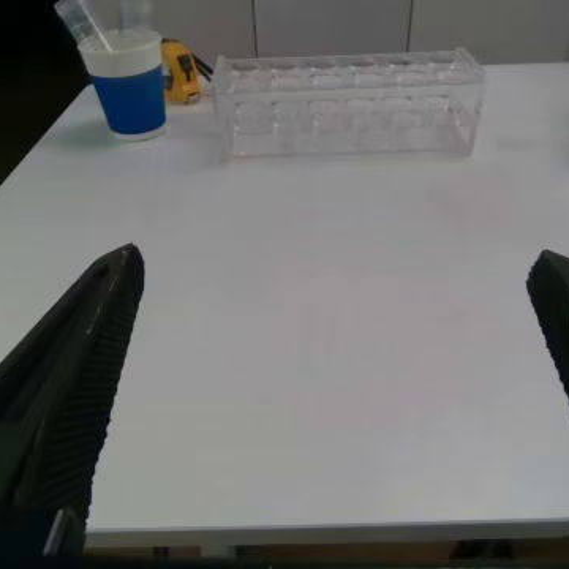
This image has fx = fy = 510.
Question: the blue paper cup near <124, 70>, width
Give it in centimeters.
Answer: 6.2 centimeters

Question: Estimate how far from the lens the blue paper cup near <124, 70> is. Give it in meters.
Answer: 0.474 meters

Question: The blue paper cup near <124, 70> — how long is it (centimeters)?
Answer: 10.0 centimeters

